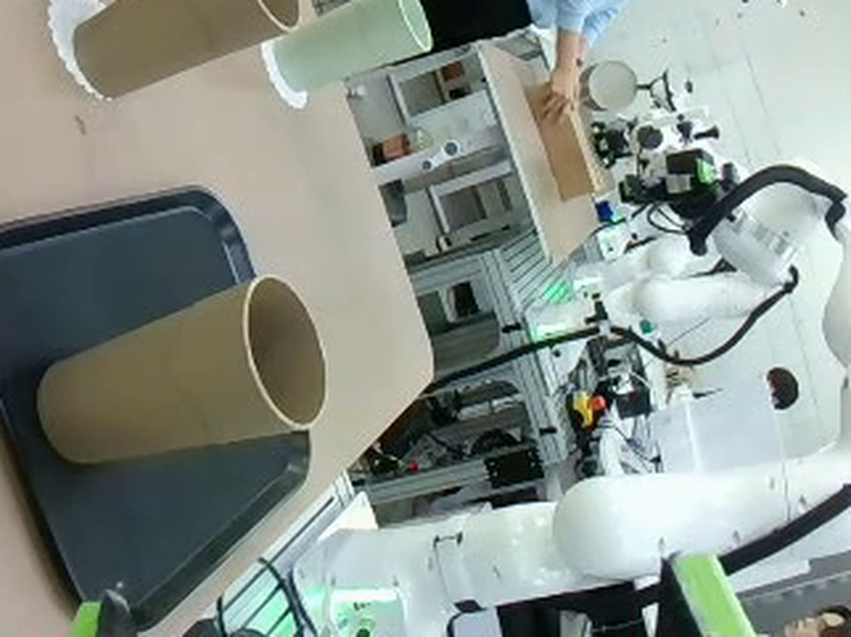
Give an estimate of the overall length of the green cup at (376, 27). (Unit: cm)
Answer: about 16.7 cm
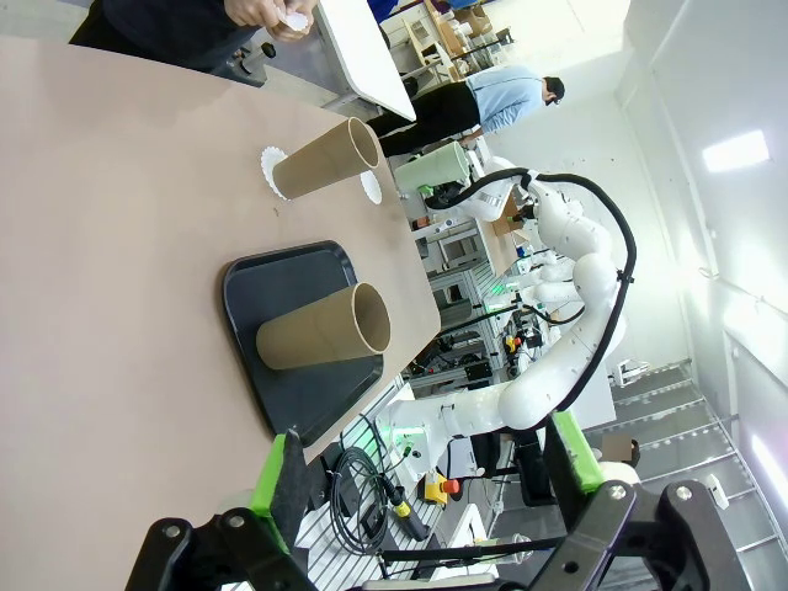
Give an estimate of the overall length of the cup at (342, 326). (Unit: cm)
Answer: about 17.4 cm
